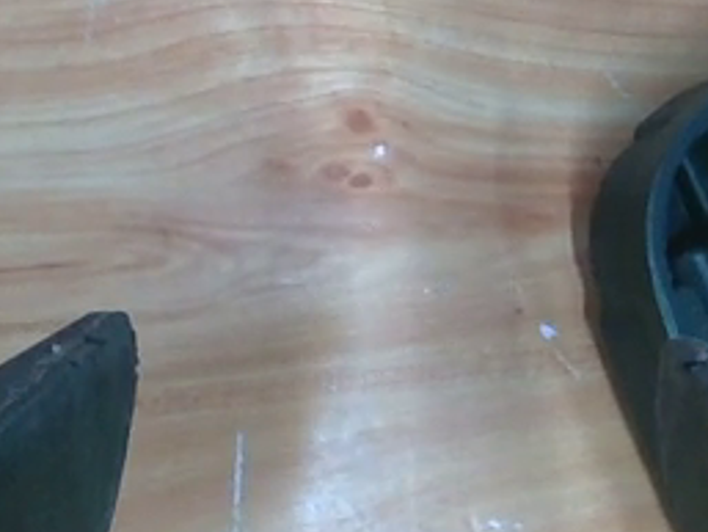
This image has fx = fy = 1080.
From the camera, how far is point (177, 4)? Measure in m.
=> Roughly 0.193 metres.
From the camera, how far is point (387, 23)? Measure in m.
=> Roughly 0.208 metres.
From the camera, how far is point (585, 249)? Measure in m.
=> Roughly 0.224 metres.
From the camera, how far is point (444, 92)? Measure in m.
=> Roughly 0.213 metres.
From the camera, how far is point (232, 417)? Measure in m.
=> Roughly 0.196 metres.
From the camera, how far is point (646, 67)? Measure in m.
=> Roughly 0.231 metres.
